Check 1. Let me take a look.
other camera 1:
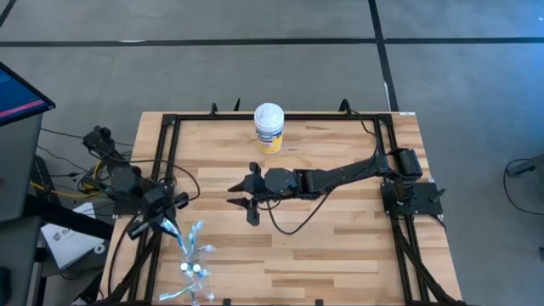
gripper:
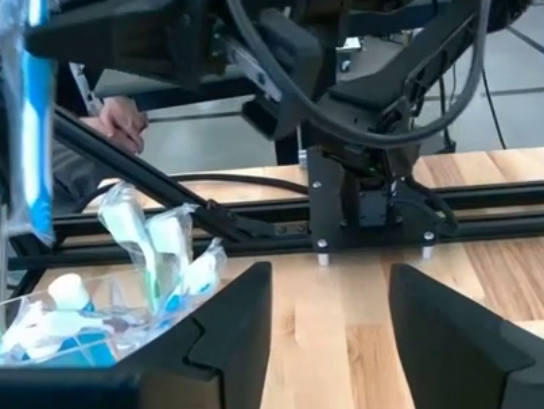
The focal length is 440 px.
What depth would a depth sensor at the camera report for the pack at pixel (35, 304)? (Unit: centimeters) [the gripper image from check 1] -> 31.7cm.
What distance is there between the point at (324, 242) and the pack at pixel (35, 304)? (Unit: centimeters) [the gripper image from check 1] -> 25.6cm.
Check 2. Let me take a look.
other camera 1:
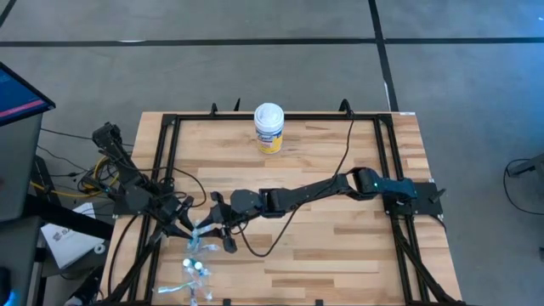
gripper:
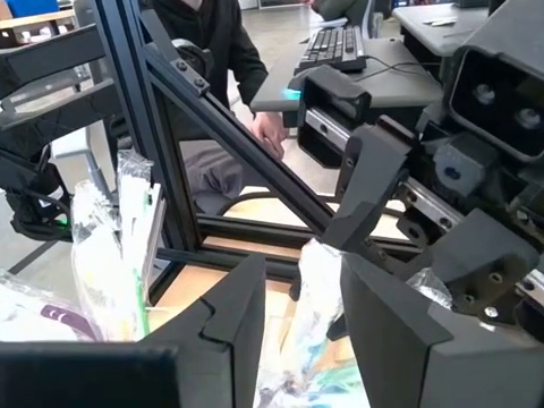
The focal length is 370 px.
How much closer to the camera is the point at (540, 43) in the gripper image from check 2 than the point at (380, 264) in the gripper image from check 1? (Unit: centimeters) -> 31.6cm.
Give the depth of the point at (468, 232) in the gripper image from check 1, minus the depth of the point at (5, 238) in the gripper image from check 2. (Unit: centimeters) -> -140.5cm.
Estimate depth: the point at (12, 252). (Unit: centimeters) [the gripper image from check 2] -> 175.5cm.
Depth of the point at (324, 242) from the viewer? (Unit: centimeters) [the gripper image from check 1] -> 43.9cm.
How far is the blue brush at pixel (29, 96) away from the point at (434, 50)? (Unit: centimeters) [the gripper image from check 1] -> 33.1cm.
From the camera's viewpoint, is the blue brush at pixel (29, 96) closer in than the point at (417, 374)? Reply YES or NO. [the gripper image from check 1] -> NO.
